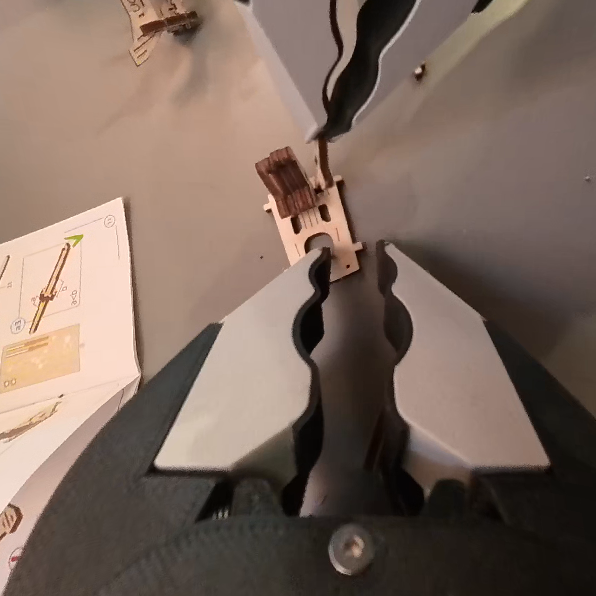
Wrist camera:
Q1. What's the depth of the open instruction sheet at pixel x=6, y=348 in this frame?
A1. 202 millimeters

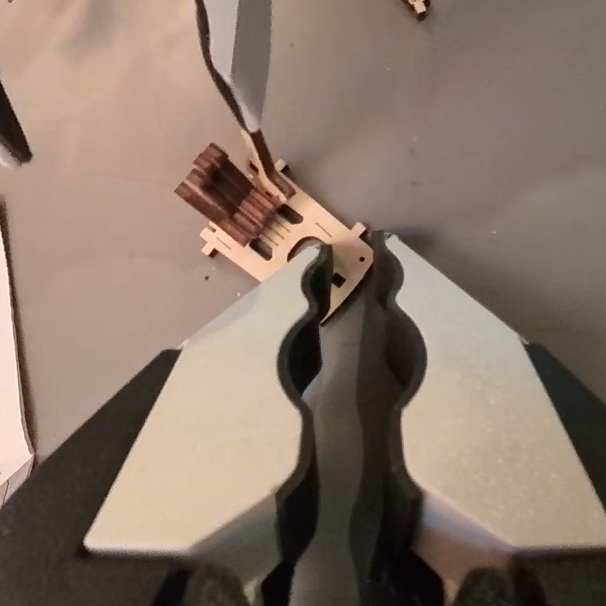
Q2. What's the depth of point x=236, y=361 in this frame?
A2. 94 millimeters

